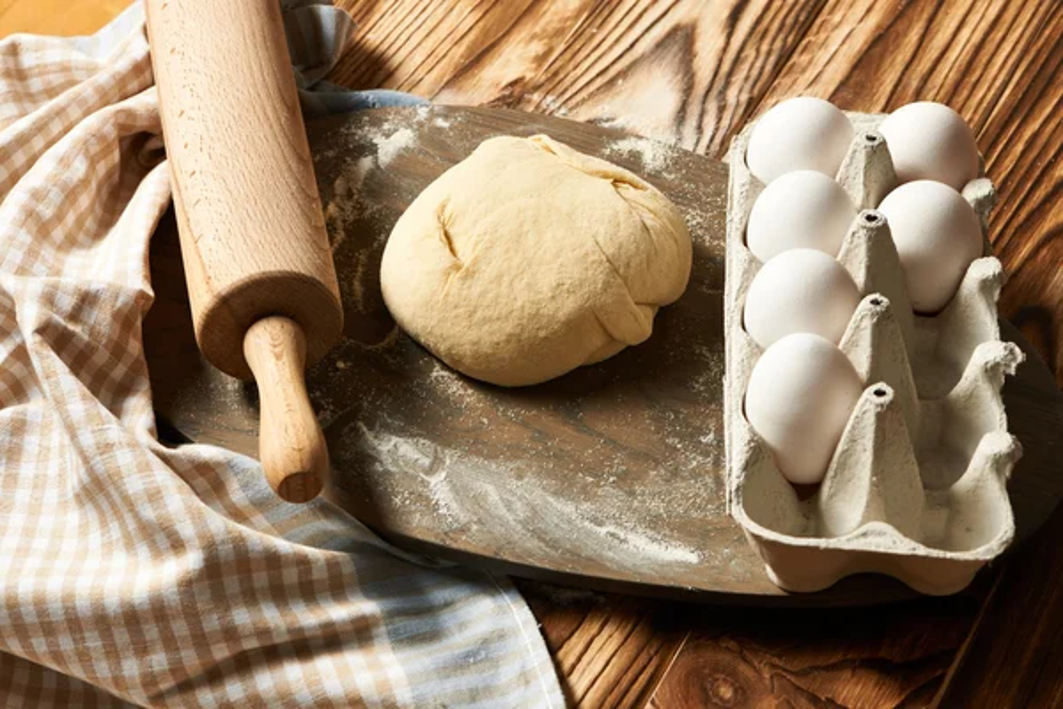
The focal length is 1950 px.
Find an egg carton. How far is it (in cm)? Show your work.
Location: (899, 419)
Endpoints: (860, 114), (899, 578)
Apparent size = sqrt((899 - 860)^2 + (578 - 114)^2) = 466 px
Physical size ≈ 19.2 cm
Distance = focal length * physical size / apparent size = 1950 * 19.2 / 466 = 80.3 cm
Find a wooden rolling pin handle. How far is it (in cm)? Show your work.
Location: (286, 410)
Endpoints: (270, 318), (302, 500)
Apparent size = sqrt((302 - 270)^2 + (500 - 318)^2) = 185 px
Physical size ≈ 7.9 cm
Distance = focal length * physical size / apparent size = 1950 * 7.9 / 185 = 83.3 cm
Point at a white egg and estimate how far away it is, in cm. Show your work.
Location: (801, 403)
Endpoints: (798, 483), (805, 334)
Apparent size = sqrt((805 - 798)^2 + (483 - 334)^2) = 149 px
Physical size ≈ 6.0 cm
Distance = focal length * physical size / apparent size = 1950 * 6.0 / 149 = 78.5 cm
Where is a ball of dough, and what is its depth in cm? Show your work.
Location: (534, 263)
Endpoints: (381, 280), (690, 241)
Apparent size = sqrt((690 - 381)^2 + (280 - 241)^2) = 311 px
Physical size ≈ 14.3 cm
Distance = focal length * physical size / apparent size = 1950 * 14.3 / 311 = 89.7 cm
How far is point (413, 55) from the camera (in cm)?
111.6
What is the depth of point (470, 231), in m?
0.91
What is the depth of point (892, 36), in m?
1.08
